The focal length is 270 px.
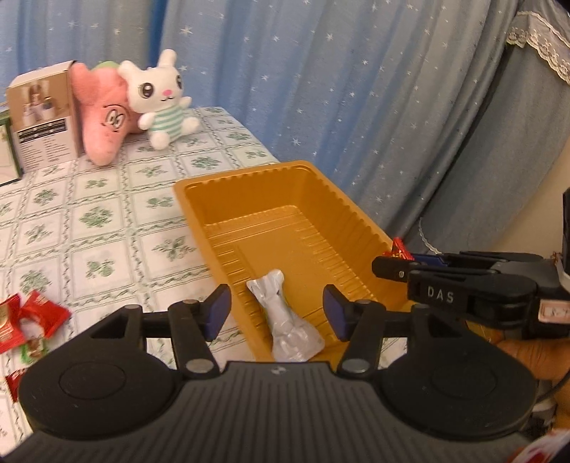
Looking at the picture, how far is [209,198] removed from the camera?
0.337 m

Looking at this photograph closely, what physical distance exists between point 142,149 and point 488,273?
543 mm

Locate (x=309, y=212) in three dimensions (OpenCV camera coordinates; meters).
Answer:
(0.048, -0.019, 0.400)

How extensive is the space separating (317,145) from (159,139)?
57.5cm

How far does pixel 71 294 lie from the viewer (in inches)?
9.02

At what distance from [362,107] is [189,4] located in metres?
0.669

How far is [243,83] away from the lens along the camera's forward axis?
27.27 inches

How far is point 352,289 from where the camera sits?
0.327 m

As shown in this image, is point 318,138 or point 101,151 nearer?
point 101,151

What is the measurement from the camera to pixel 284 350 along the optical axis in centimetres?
22.8

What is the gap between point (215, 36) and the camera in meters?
0.523

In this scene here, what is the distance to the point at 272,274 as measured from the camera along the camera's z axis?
287 millimetres

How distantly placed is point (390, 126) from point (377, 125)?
5.4 cm

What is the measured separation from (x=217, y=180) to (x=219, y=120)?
34.1cm

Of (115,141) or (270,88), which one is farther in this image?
(270,88)

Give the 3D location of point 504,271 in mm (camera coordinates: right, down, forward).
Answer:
(152, 31, 128)

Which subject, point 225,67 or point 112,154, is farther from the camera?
point 225,67

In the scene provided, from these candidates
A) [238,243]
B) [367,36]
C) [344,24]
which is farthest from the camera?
[367,36]

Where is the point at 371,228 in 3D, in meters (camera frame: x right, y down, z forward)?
(0.118, 0.004, 0.322)

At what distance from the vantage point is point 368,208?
3.845ft

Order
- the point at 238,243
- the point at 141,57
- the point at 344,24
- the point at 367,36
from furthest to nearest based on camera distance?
the point at 367,36, the point at 344,24, the point at 141,57, the point at 238,243

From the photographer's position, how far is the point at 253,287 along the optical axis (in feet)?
0.918

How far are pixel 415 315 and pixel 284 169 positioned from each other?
325 mm
